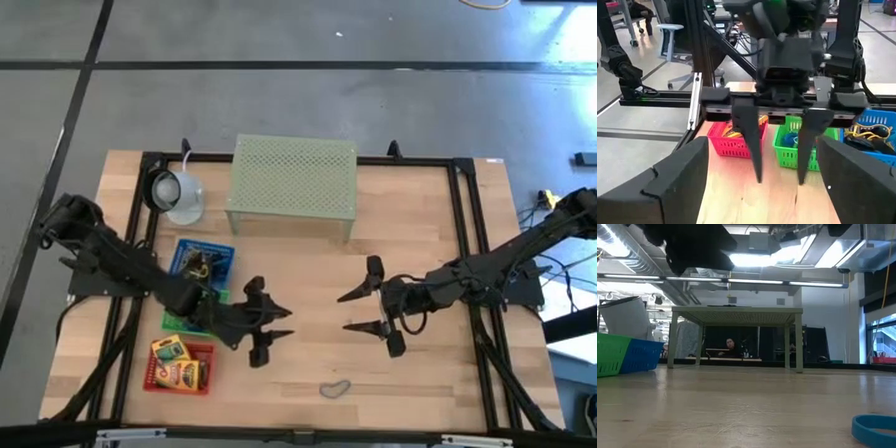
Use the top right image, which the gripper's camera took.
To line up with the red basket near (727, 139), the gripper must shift left.
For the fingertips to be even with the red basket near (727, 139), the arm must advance 32.8 cm.
